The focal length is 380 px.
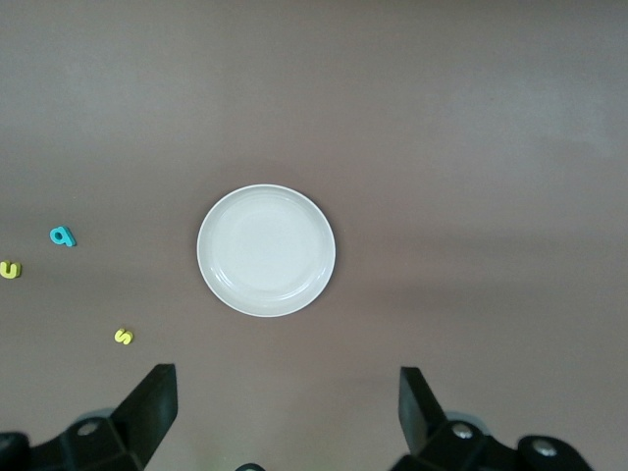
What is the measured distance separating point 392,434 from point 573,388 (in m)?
0.32

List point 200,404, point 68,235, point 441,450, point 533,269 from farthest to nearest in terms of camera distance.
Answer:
point 200,404
point 533,269
point 68,235
point 441,450

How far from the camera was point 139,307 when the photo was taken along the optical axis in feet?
1.93

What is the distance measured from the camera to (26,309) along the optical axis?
1.913 feet

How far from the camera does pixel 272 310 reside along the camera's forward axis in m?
0.58

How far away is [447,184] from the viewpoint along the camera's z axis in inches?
22.01

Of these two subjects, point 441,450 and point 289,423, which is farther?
point 289,423

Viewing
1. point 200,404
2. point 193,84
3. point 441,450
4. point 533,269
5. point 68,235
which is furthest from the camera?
point 200,404

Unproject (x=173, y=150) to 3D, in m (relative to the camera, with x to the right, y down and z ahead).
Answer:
(-0.203, -0.122, 0.536)

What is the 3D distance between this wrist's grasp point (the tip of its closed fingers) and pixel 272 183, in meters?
0.41

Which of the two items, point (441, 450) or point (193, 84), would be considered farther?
point (193, 84)

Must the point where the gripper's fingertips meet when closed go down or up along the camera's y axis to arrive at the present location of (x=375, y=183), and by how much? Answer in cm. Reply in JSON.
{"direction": "up", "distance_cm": 13.7}

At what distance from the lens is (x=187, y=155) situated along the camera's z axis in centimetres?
53.8

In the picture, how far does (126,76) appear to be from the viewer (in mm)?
512

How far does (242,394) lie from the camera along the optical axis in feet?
2.06

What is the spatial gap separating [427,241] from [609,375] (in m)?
0.41

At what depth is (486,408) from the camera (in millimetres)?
646

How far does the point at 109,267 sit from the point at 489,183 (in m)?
0.58

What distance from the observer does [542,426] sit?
656 mm

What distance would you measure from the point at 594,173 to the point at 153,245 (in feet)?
2.19

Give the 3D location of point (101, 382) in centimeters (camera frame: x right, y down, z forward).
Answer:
(-35.2, 23.8, 61.6)

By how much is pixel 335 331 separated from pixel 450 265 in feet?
0.68

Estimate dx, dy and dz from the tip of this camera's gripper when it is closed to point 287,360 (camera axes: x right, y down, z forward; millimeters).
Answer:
(-37, 141, 452)

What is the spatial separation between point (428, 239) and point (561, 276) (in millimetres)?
227

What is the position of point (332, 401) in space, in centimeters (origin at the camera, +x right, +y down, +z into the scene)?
(2.6, 27.7, 63.5)

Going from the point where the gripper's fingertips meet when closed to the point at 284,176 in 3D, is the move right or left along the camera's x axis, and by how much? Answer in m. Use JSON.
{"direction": "left", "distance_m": 0.036}

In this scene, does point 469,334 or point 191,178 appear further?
point 469,334
